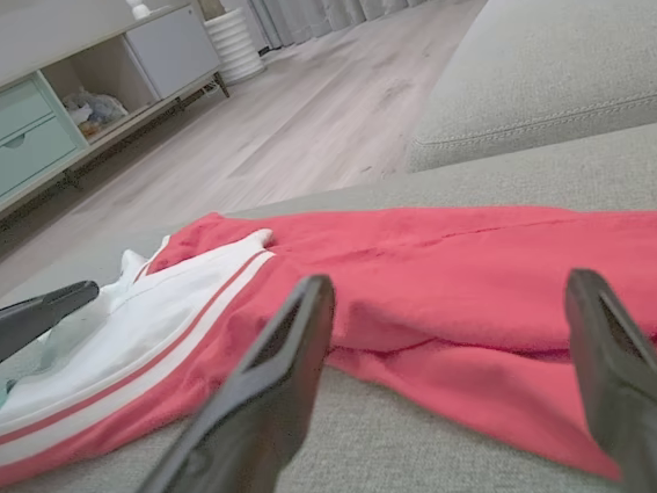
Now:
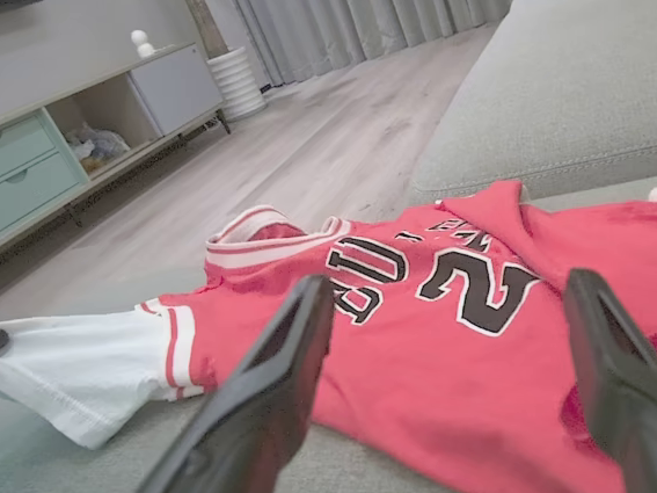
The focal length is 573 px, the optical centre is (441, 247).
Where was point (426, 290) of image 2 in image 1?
moved
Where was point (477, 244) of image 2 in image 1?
moved
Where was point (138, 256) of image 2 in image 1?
[139, 221]
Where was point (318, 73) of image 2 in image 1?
[316, 35]
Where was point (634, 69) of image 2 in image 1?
[642, 15]
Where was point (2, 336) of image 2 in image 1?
moved
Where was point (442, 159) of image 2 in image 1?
[443, 111]
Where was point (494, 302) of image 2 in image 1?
moved
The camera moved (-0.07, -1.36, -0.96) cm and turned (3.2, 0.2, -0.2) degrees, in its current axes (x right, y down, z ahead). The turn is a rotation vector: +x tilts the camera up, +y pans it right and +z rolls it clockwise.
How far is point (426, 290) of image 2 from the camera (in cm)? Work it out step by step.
Match in image 1: it moved, so can't triangulate
Depth ≈ 30.8 cm
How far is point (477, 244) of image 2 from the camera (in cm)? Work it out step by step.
Match in image 1: it moved, so can't triangulate
Depth ≈ 32.3 cm
